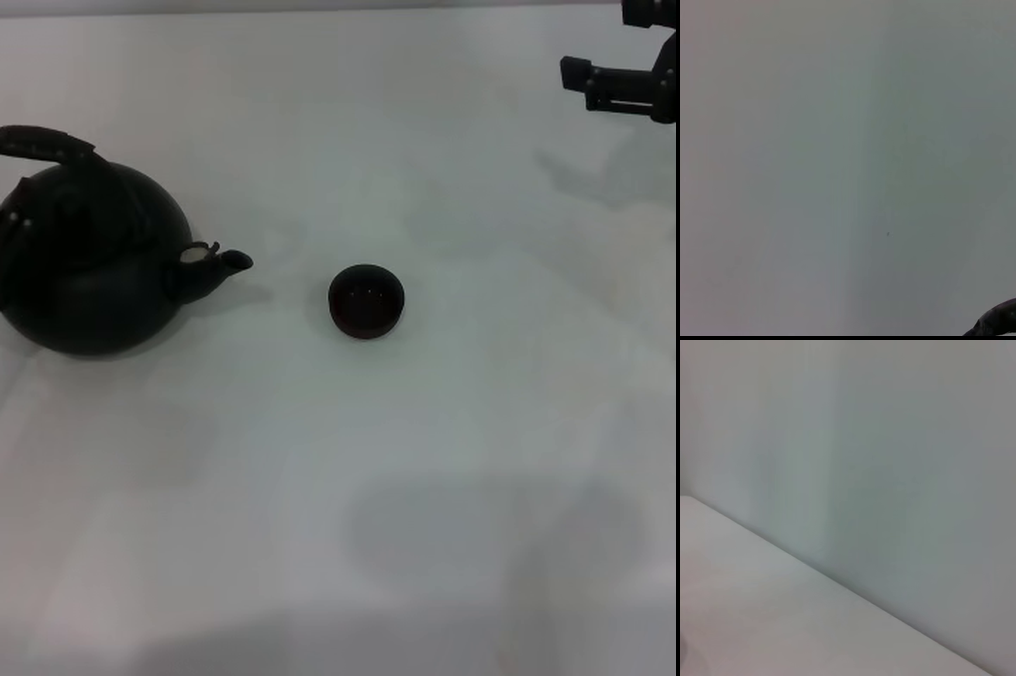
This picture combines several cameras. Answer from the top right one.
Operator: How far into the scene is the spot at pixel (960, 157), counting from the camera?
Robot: about 50.8 cm
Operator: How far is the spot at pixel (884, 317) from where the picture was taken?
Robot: about 48.3 cm
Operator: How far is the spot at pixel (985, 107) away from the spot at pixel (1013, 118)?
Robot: about 4.1 cm
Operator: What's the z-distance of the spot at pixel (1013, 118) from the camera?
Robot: about 52.6 cm
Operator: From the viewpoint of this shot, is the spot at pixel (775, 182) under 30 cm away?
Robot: no
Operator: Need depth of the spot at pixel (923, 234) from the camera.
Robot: about 49.5 cm
